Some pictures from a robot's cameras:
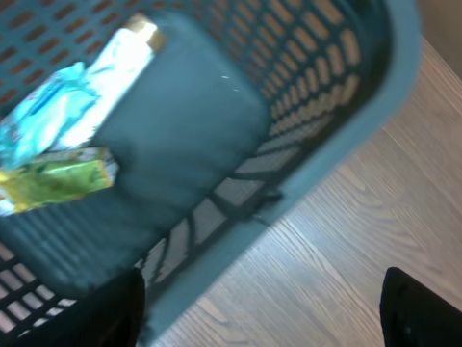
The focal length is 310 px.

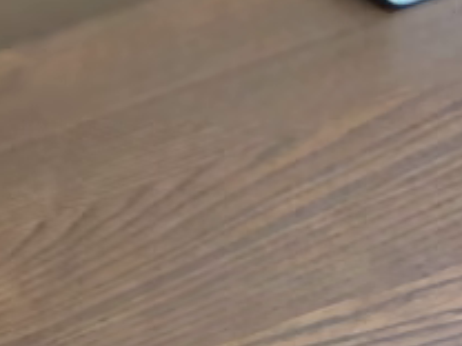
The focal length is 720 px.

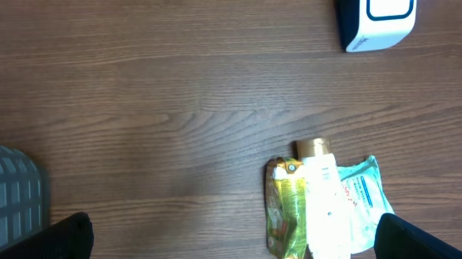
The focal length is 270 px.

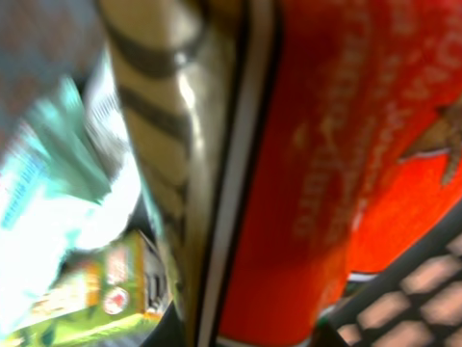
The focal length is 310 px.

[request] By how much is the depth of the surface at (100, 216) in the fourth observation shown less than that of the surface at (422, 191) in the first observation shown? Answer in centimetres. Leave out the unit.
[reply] 29.6
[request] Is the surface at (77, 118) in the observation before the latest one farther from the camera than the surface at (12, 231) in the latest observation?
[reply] yes
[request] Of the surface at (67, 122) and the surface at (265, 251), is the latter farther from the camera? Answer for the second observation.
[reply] no
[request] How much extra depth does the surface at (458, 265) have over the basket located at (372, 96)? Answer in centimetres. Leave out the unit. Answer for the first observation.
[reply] 28.8
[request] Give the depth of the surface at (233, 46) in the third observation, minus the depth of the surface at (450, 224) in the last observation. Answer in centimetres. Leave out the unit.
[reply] 24.0
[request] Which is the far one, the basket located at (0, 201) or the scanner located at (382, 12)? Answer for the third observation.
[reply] scanner
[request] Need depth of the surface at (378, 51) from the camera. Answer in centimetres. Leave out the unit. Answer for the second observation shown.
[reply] 45.9
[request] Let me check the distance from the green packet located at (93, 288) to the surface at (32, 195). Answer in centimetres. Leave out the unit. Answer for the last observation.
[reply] 6.6
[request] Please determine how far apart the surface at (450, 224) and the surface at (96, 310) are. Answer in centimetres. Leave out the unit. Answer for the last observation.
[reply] 21.8
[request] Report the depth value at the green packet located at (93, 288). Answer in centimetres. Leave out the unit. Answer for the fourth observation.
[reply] 18.9
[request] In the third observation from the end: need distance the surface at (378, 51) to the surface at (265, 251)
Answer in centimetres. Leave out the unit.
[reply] 17.2
